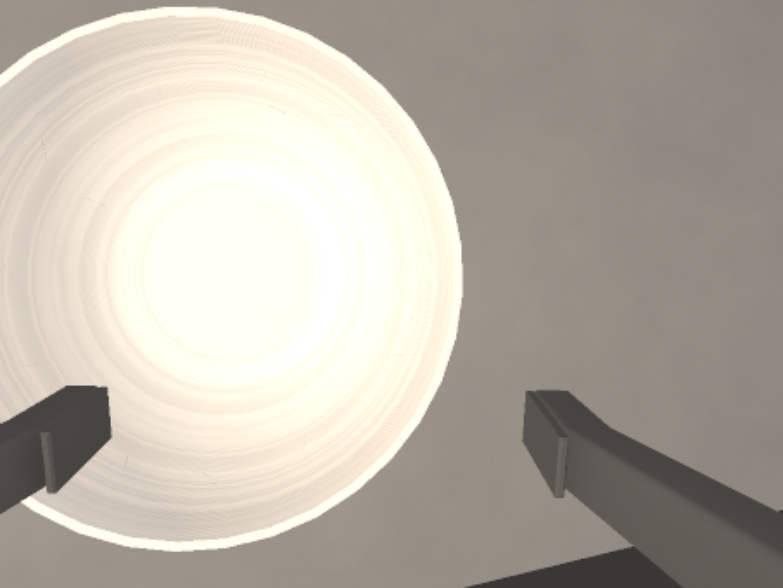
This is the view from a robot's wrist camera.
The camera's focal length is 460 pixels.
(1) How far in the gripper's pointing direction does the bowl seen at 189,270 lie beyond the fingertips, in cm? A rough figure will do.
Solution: 8cm.
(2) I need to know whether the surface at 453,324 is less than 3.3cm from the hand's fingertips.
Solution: No.
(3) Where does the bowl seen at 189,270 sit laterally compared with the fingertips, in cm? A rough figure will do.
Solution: Left 6cm.
